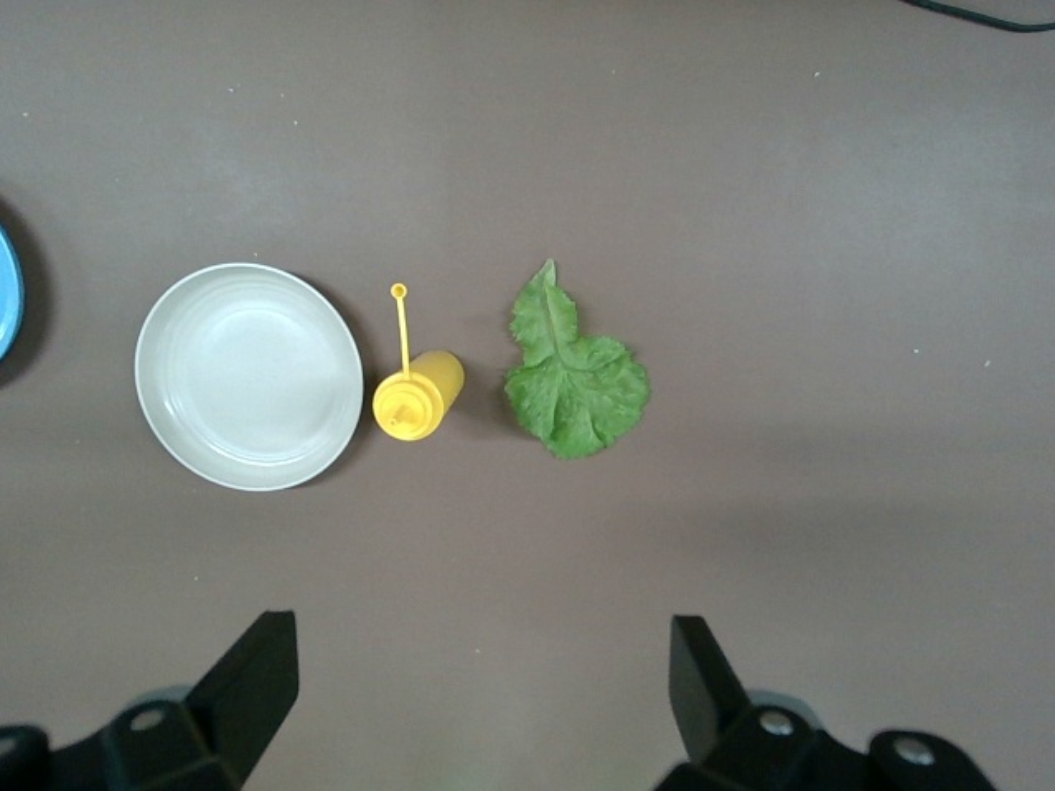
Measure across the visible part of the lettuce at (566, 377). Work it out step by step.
Physical size ≈ 14.2 cm
Edges: (513, 314), (617, 437)
Apparent size = √((617 − 513)² + (437 − 314)²) = 161 px
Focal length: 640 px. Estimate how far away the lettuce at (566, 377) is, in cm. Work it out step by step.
Depth = focal length × physical size ÷ apparent size = 640 × 14.2 ÷ 161 = 56.4 cm
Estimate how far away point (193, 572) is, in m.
0.608
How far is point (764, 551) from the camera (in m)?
0.596
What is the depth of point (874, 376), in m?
0.564
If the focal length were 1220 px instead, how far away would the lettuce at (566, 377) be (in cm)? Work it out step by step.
Depth = focal length × physical size ÷ apparent size = 1220 × 14.2 ÷ 161 = 107.6 cm
